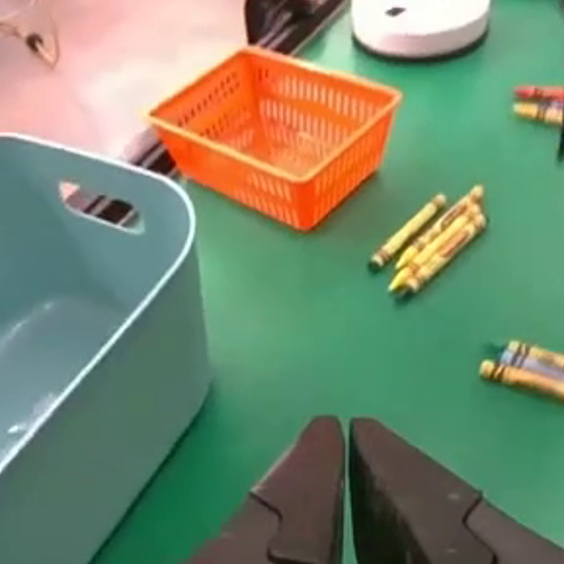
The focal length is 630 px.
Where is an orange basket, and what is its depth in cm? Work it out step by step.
Location: (272, 129)
Endpoints: (167, 99), (376, 169)
Apparent size = √((376 − 167)² + (169 − 99)²) = 220 px
Actual size ≈ 16.1 cm
Distance = focal length × actual size ÷ apparent size = 630 × 16.1 ÷ 220 = 46.1 cm
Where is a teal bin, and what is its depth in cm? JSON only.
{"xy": [2, 387], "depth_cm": 38.0}
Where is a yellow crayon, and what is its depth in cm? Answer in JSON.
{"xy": [385, 252], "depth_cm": 40.6}
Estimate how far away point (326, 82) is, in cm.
46.1
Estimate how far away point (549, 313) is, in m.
0.370
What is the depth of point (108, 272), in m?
0.374
